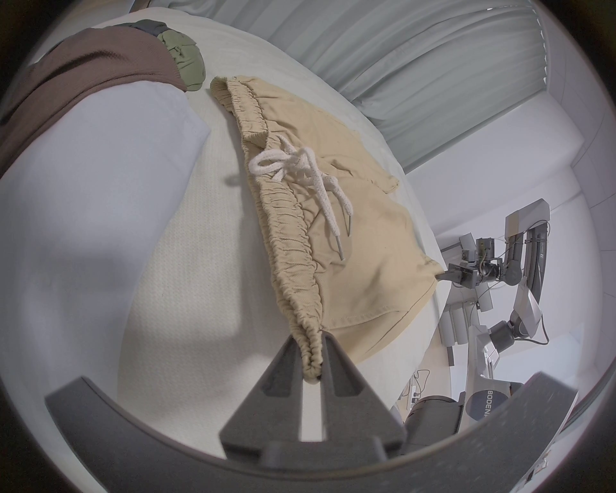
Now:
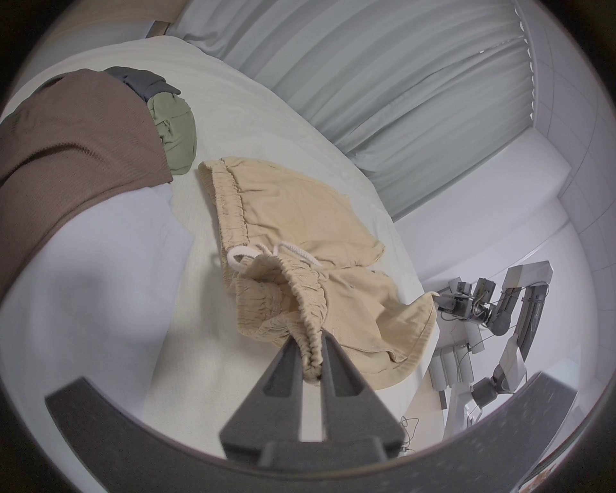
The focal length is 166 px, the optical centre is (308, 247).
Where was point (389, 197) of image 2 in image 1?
[398, 148]
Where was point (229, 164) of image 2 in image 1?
[241, 80]
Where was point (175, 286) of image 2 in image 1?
[192, 162]
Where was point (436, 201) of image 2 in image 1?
[448, 153]
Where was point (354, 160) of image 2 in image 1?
[360, 107]
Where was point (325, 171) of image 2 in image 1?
[333, 109]
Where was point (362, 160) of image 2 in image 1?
[369, 107]
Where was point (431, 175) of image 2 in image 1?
[442, 126]
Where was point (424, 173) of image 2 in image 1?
[435, 124]
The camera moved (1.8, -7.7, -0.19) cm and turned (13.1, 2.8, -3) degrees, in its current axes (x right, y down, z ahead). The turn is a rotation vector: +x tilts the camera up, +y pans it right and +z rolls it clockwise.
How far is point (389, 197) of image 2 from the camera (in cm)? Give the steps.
Same point in image 1: (398, 148)
Lens distortion: too large to triangulate
Estimated depth ≈ 173.3 cm
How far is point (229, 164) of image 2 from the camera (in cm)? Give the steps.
Same point in image 1: (241, 80)
Lens distortion: too large to triangulate
Estimated depth ≈ 19.2 cm
